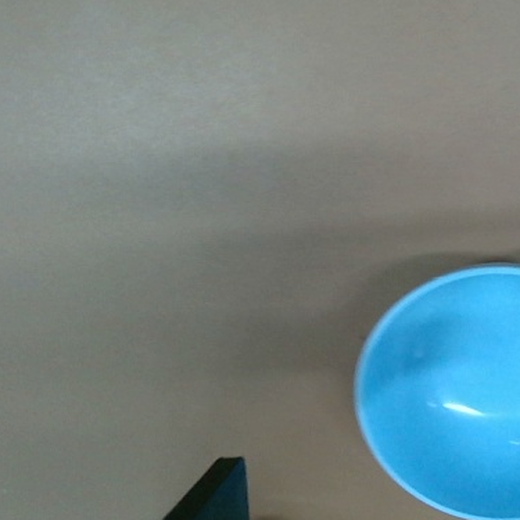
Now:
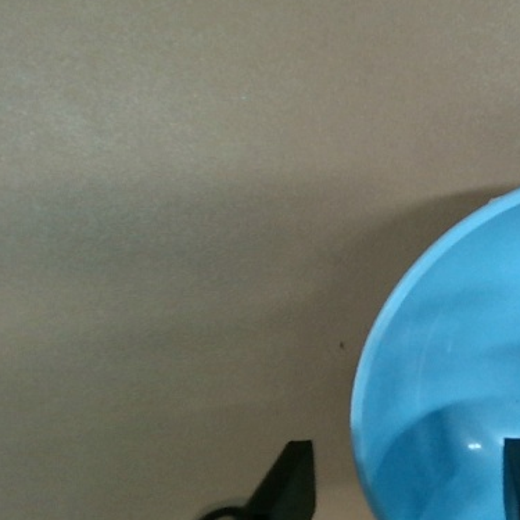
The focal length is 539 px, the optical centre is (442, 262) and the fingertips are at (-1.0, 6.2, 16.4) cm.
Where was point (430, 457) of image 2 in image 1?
[404, 411]
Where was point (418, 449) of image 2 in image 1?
[395, 406]
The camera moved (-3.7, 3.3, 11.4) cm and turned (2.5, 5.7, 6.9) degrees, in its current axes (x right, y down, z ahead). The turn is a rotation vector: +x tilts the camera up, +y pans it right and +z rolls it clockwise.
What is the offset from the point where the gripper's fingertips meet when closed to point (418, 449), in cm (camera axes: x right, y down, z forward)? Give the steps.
In image 1: (395, 406)
Lens distortion: small
With the camera's turn undone = (395, 406) rotated by (-2.5, -5.7, -6.9) degrees = (359, 441)
Shift in x = 359 - 418 = -59 px
Pixels from centre = 359 - 442 = -83 px
Depth = (focal length * move right - pixels from centre * move ahead) / shift = (539 * (-3.7) - (-83) * 11.4) / (-59) = (-1994.3 - (-946.2)) / (-59) = -1048.1 / (-59) = 17.8 cm
Right of the camera = (x - centre x) * depth / focal length = (418 - 442) * 17.8 / 539 = -0.8 cm
Down from the camera = (y - centre y) * depth / focal length = (449 - 262) * 17.8 / 539 = 6.2 cm
From the fingertips = (right, down, depth) - fingertips = (-0.8, 6.2, 17.8) - (-1.0, 6.2, 16.4) = (0.2, 0.0, 1.4) cm
Between the fingers? maybe
